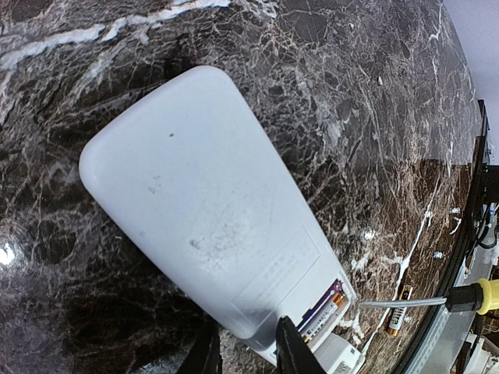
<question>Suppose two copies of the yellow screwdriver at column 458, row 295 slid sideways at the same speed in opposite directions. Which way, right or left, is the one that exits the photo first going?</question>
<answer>right</answer>
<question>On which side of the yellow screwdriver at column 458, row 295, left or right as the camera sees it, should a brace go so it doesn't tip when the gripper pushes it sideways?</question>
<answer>right</answer>
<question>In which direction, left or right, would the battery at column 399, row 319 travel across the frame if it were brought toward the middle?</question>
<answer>left</answer>
